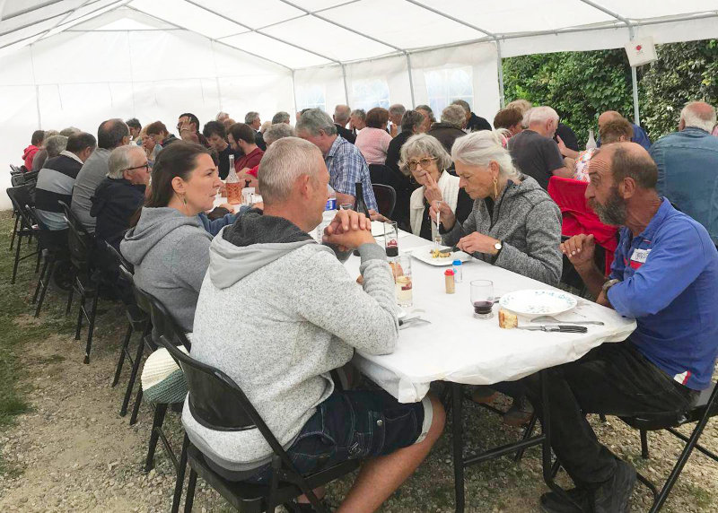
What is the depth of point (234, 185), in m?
5.309
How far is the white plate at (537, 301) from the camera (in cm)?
220.9
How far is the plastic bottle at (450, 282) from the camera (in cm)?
244.3
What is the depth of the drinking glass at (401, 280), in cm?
235.0
